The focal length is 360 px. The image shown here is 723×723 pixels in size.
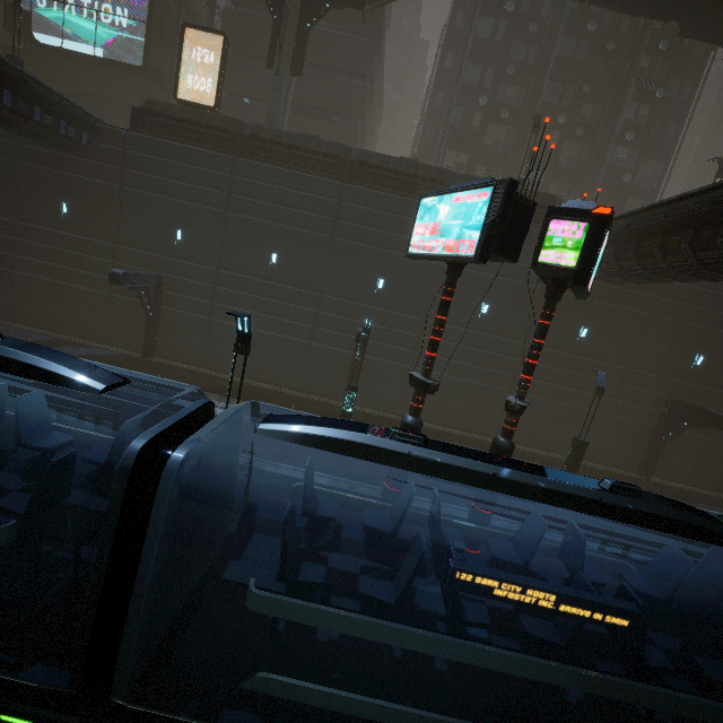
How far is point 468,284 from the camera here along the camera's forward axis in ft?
65.5

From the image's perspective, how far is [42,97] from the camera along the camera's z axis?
53.0 ft

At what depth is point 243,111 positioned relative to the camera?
94.0 feet

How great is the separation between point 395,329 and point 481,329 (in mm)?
4878

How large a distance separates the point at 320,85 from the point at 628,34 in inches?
919

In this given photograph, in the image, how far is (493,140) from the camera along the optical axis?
28.8m

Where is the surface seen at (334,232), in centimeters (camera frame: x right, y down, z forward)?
(-146, -709, 1983)

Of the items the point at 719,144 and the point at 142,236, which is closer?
the point at 142,236

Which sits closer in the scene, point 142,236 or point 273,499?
point 273,499

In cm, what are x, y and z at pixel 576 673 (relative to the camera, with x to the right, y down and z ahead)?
(225, 326, 377)

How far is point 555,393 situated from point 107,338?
87.6 ft

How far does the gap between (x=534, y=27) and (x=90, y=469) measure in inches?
1511

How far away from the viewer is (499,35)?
86.0 ft

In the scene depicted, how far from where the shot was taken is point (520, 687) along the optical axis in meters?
5.73

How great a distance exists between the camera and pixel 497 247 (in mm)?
7219

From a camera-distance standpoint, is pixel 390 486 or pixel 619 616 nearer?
pixel 619 616

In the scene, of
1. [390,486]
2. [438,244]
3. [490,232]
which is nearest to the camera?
[490,232]

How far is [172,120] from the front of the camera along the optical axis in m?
19.7

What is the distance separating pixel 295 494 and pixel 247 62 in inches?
1356

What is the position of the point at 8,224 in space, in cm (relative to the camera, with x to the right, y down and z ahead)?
(-2007, -780, 2055)

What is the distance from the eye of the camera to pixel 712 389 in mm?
20422

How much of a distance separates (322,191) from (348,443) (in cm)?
1827

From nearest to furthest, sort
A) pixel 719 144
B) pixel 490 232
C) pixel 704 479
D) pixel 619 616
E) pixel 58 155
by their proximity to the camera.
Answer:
pixel 619 616 → pixel 490 232 → pixel 58 155 → pixel 704 479 → pixel 719 144
